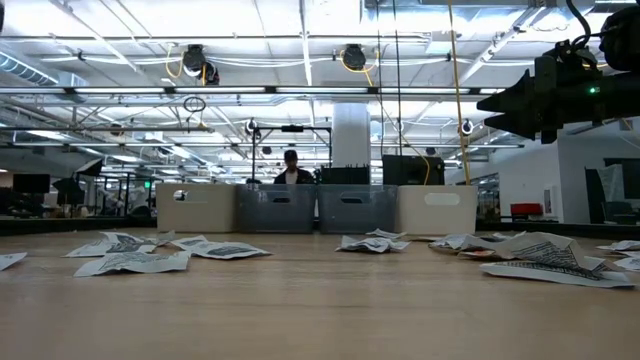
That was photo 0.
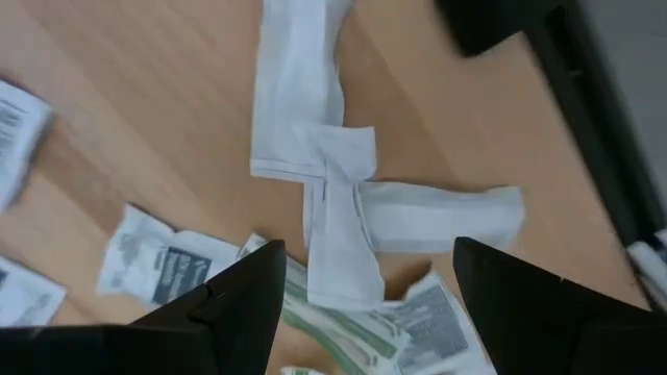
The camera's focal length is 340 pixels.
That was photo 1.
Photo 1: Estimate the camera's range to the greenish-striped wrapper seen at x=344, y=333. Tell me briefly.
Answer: It's roughly 16.2cm from the lens.
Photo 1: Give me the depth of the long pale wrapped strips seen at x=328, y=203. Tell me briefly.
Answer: The depth is 13.7cm.
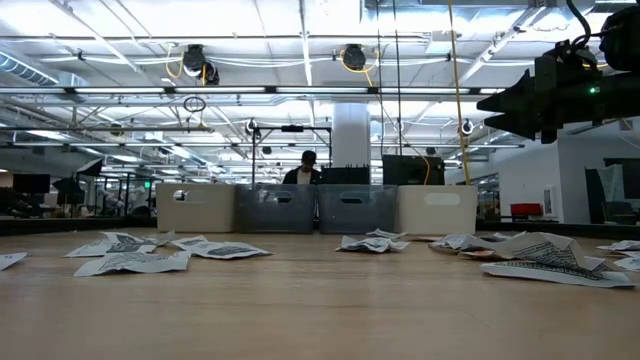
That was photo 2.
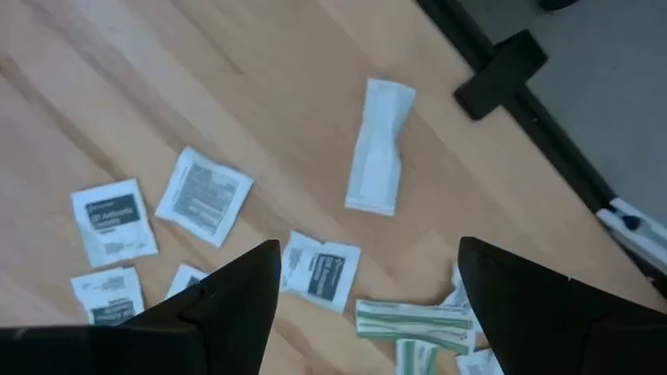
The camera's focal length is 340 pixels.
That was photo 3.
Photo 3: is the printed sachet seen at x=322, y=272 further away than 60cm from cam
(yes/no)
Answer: No.
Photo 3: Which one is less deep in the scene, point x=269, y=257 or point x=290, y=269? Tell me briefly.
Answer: Point x=269, y=257, I think.
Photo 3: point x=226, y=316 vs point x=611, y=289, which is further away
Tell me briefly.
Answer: Point x=611, y=289.
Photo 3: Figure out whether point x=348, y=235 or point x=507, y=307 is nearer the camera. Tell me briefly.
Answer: The nearer one is point x=507, y=307.
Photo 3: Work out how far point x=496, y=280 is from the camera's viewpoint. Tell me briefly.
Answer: I'd estimate 8.4cm.
